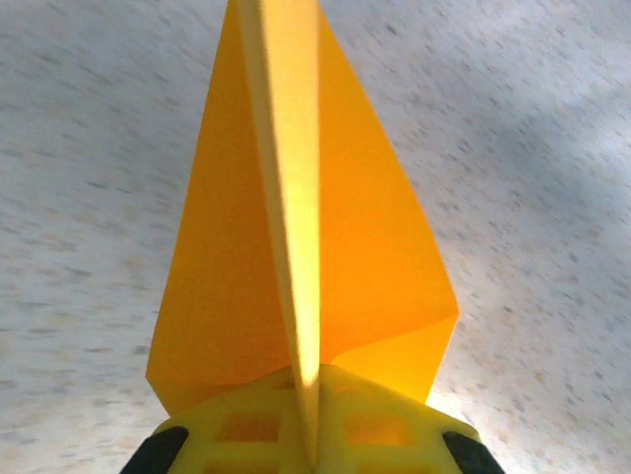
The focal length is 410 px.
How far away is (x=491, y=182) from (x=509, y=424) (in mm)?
112

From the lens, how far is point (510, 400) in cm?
18.5

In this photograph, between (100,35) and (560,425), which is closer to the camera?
(100,35)

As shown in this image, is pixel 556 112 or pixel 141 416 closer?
pixel 141 416

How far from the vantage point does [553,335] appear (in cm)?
19.4

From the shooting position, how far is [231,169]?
0.300 feet

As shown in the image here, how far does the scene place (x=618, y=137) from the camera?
8.58 inches

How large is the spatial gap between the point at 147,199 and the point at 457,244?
137mm

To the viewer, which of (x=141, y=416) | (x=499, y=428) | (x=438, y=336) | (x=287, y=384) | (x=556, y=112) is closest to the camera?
(x=287, y=384)

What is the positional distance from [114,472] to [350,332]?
0.12 m

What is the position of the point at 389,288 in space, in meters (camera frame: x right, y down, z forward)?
(0.018, 0.012, 0.098)

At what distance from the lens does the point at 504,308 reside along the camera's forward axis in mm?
190

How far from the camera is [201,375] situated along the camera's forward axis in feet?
0.31

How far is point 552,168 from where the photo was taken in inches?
8.10

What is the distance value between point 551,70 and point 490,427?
0.18m

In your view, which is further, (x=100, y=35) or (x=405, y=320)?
(x=100, y=35)

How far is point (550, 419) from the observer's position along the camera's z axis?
0.617ft

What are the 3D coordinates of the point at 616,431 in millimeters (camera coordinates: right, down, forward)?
(145, 94, 195)

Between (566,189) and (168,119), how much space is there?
0.636 ft

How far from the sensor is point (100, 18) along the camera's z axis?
0.16m

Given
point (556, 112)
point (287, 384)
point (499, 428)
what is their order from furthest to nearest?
point (556, 112) > point (499, 428) > point (287, 384)

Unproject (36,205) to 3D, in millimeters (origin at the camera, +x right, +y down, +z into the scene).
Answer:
(-106, -12, 150)

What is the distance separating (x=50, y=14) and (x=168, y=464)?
7.17 inches
